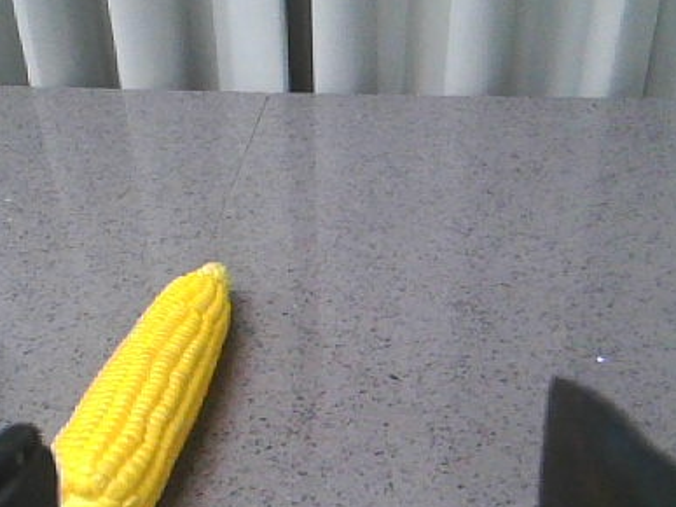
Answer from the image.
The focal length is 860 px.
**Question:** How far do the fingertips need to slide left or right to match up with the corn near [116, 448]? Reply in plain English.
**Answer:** Lining my fingers up with the corn near [116, 448] takes a sideways move of 7.3 centimeters to the left.

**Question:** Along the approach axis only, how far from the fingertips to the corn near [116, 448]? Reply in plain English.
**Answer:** Moving straight along its axis, the tool tip reaches the level of the corn near [116, 448] after 19.7 centimeters.

